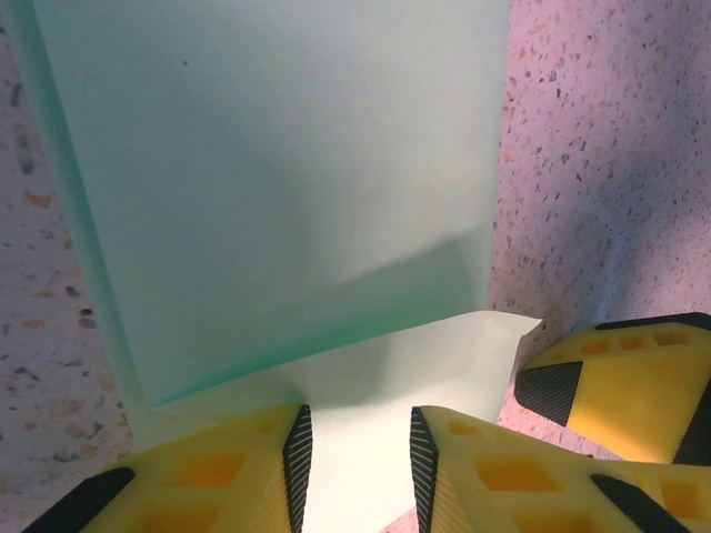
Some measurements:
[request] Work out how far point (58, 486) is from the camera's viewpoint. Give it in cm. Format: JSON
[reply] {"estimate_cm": 7.7}
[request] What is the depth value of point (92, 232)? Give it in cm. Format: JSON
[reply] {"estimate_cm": 6.8}
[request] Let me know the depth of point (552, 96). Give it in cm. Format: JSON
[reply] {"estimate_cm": 12.3}
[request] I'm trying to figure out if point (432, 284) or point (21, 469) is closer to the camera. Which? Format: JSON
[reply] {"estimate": "point (21, 469)"}
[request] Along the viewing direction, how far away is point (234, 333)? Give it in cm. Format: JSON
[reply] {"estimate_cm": 8.8}
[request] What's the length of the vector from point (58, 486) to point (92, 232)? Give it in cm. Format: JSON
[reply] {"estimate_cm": 4.7}
